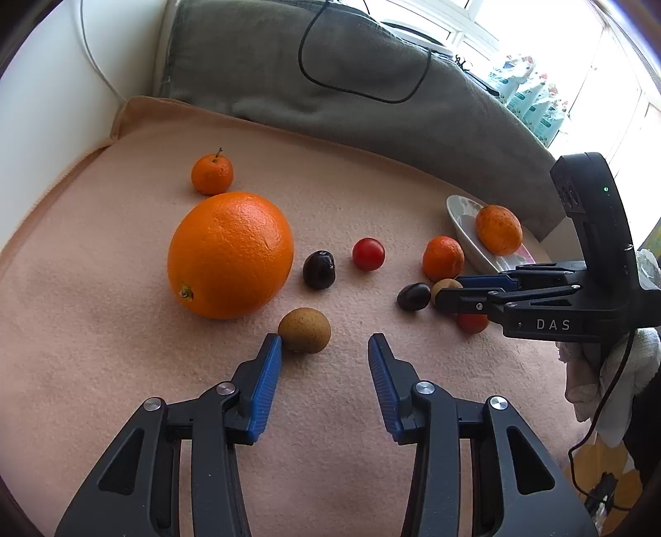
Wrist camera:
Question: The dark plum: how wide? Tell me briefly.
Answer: Looks like 21 mm.

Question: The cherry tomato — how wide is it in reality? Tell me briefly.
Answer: Somewhere near 25 mm.

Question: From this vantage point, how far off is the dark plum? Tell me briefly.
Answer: The depth is 160 mm.

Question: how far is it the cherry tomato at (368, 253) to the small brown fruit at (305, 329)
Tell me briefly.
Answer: That's roughly 84 mm.

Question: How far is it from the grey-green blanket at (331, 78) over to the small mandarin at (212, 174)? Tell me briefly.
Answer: About 195 mm apart.

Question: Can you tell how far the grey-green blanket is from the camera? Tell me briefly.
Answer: The grey-green blanket sits about 241 mm away.

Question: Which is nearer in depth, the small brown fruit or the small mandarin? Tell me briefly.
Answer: That would be the small brown fruit.

